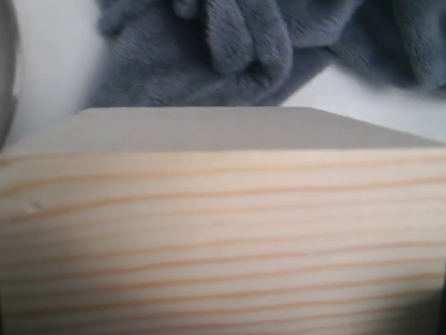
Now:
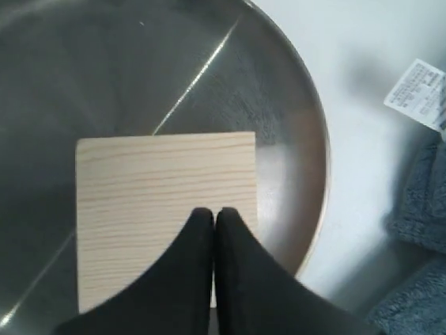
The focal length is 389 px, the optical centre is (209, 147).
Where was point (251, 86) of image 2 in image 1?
out of view
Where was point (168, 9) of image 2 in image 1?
out of view
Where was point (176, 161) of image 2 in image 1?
out of view
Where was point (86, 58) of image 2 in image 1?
out of view
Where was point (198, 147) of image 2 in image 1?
out of view
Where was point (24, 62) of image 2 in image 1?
out of view
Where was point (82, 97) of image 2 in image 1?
out of view
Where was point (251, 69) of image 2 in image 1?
out of view
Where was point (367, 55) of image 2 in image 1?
out of view
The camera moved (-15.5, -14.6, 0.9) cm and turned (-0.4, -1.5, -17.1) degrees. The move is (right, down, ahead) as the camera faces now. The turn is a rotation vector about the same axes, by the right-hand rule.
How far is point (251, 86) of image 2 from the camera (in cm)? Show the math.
Same point in image 1: out of view, so can't triangulate
Depth ≈ 24.8 cm
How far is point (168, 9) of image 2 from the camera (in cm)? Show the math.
Same point in image 1: out of view, so can't triangulate
Depth ≈ 24.6 cm
